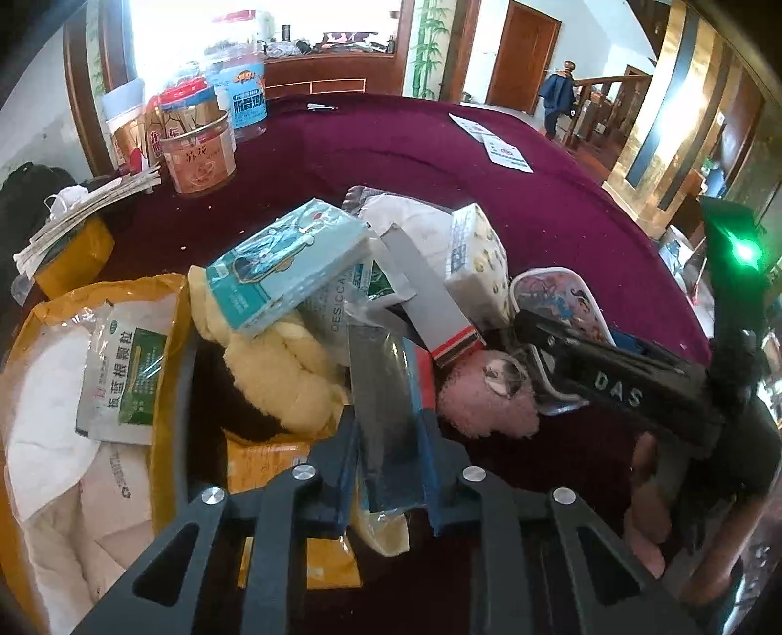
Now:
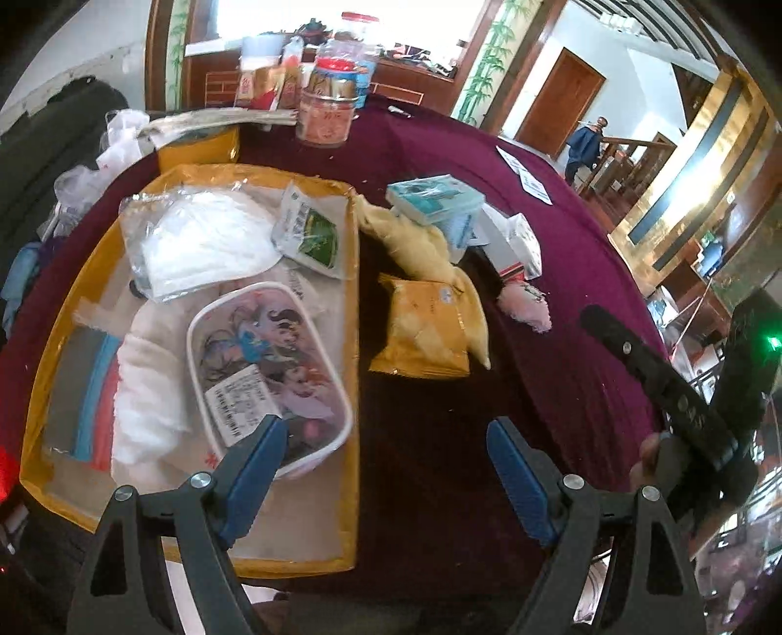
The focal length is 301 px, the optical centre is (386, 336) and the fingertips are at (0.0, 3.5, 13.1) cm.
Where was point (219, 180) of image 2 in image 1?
[67, 314]
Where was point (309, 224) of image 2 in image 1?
[135, 364]
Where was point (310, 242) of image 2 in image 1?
[131, 402]
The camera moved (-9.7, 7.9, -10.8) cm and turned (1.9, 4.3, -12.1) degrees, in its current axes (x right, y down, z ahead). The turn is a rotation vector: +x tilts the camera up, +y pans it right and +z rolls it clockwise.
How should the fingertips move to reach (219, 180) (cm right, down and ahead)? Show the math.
Same point in image 1: (67, 314)
Lens distortion: too large to triangulate
Depth by eye ≈ 22.2 cm
Right of the camera ≈ -15.6 cm
Down from the camera ≈ -14.6 cm
From the fingertips = (right, down, depth) − fingertips = (-15.6, -14.6, 22.2) − (0.0, 3.5, 13.1) = (-15.6, -18.1, 9.1) cm
Between the fingers? no
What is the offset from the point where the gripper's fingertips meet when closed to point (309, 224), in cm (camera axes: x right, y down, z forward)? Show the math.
Same point in image 1: (135, 364)
Lens distortion: too large to triangulate
Depth by eye ≈ 22.3 cm
Right of the camera ≈ -6.1 cm
Down from the camera ≈ -8.9 cm
From the fingertips = (right, down, depth) − fingertips = (-6.1, -8.9, 22.3) − (0.0, 3.5, 13.1) = (-6.1, -12.4, 9.2) cm
Between the fingers? no
